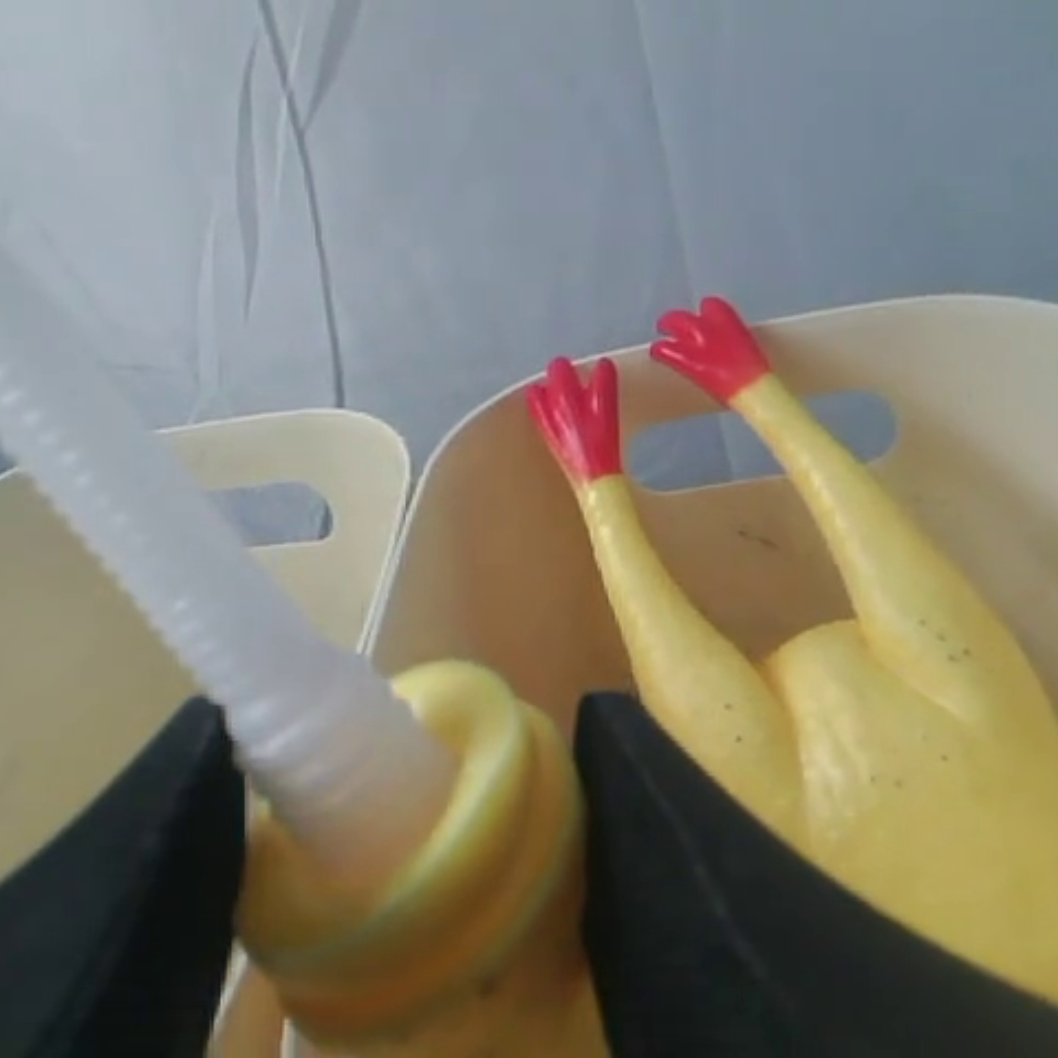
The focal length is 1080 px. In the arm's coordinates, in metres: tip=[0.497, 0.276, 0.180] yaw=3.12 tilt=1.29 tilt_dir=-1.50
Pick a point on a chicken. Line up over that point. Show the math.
Chicken: pixel (435, 902)
Going straight down, the gripper lands at: (403, 770)
Error right in the picture ~ 0.006 m
Error up in the picture ~ -0.023 m
Picture right, in the arm's axes = (cos(yaw), sin(yaw)) = (cos(3.12), sin(3.12)) = (-1.000, 0.022)
Picture up, in the arm's axes = (-sin(yaw), cos(yaw)) = (-0.022, -1.000)
Move = error right * picture right + error up * picture up = 0.006 * (-1.000, 0.022) + (-0.023) * (-0.022, -1.000) = (-0.005, 0.023) m
Target = tip + move = (0.497, 0.276) + (-0.005, 0.023) = (0.492, 0.299) m
Distance to move = sqrt((-0.005)**2 + 0.023**2) = 0.024 m
Lined up to begin with (within 0.02 m)? 0.024 >= 0.02, so no
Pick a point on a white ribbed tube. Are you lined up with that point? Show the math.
White ribbed tube: pixel (124, 532)
Going straight down, the gripper lands at: (403, 770)
Error right in the picture ~ -0.015 m
Error up in the picture ~ 0.001 m
Picture right, in the arm's axes = (cos(yaw), sin(yaw)) = (cos(3.12), sin(3.12)) = (-1.000, 0.022)
Picture up, in the arm's axes = (-sin(yaw), cos(yaw)) = (-0.022, -1.000)
Move = error right * picture right + error up * picture up = -0.015 * (-1.000, 0.022) + 0.001 * (-0.022, -1.000) = (0.015, -0.001) m
Target = tip + move = (0.497, 0.276) + (0.015, -0.001) = (0.512, 0.275) m
Distance to move = sqrt(0.015**2 + (-0.001)**2) = 0.015 m
Lined up (within 0.02 m)? 0.015 < 0.02, so yes
